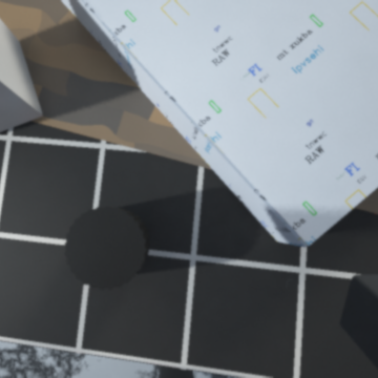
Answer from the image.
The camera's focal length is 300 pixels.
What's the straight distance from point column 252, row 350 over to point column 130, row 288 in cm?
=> About 6.0 cm apart.
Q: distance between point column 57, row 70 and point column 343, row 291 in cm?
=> Approximately 17.1 cm.
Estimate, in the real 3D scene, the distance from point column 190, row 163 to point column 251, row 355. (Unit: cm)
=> The distance is about 9.0 cm.
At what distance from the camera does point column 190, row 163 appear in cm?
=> Roughly 14.2 cm.
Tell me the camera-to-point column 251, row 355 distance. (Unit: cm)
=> 13.7 cm.
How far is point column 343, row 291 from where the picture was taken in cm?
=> About 14.2 cm from the camera.
